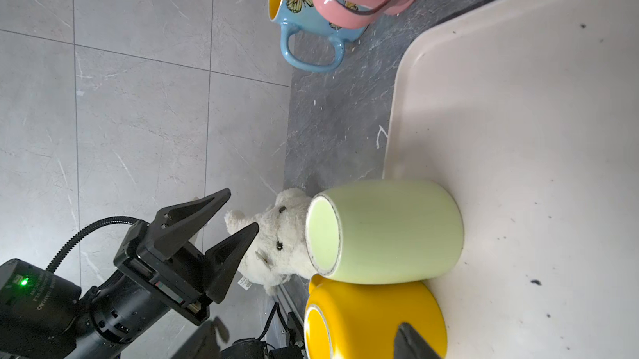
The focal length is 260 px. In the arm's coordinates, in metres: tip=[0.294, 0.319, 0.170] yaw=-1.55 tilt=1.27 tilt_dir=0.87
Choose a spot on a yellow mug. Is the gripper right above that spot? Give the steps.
Yellow mug: at (370, 338)
Going straight down, the gripper lands at: (548, 298)
Gap right in the image ≈ -0.077 m
Gap up in the image ≈ -0.033 m
Image right, in the arm's axes = (cos(yaw), sin(yaw)) = (cos(-1.55), sin(-1.55)) = (0.021, -1.000)
Image up, in the arm's axes = (-sin(yaw), cos(yaw)) = (1.000, 0.021)
Move = gap right × image right + gap up × image up = -0.077 × (0.021, -1.000) + (-0.033) × (1.000, 0.021) = (-0.035, 0.076) m
New position = tip + move = (0.294, 0.319) + (-0.035, 0.076) = (0.259, 0.395) m
Length of the move = √((-0.035)² + 0.076²) = 0.084 m
Lined up (within 0.02 m)? 0.084 ≥ 0.02, so no
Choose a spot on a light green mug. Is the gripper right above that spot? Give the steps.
Light green mug: at (390, 231)
Going straight down, the gripper lands at: (548, 298)
Gap right in the image ≈ -0.051 m
Gap up in the image ≈ 0.037 m
Image right, in the arm's axes = (cos(yaw), sin(yaw)) = (cos(-1.55), sin(-1.55)) = (0.021, -1.000)
Image up, in the arm's axes = (-sin(yaw), cos(yaw)) = (1.000, 0.021)
Move = gap right × image right + gap up × image up = -0.051 × (0.021, -1.000) + 0.037 × (1.000, 0.021) = (0.036, 0.052) m
New position = tip + move = (0.294, 0.319) + (0.036, 0.052) = (0.330, 0.371) m
Length of the move = √(0.036² + 0.052²) = 0.063 m
Lined up (within 0.02 m)? 0.063 ≥ 0.02, so no
